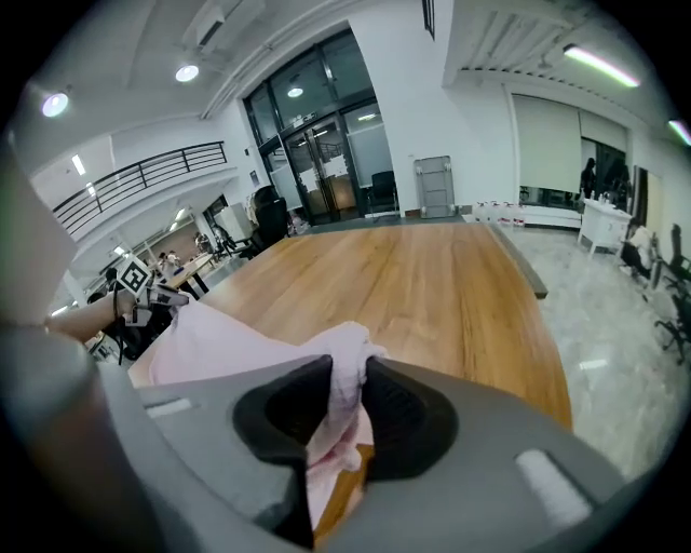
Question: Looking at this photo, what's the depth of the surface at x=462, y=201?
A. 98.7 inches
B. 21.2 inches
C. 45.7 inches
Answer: A

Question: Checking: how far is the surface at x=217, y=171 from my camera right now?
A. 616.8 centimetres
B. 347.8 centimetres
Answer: B

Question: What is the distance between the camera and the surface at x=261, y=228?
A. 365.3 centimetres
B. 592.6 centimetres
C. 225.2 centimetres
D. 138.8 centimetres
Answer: D

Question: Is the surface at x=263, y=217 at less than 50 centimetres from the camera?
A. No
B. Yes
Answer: A

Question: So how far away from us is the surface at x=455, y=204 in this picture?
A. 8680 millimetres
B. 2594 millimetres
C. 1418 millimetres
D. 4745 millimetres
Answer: B

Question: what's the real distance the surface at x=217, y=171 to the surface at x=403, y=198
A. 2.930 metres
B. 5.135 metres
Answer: B

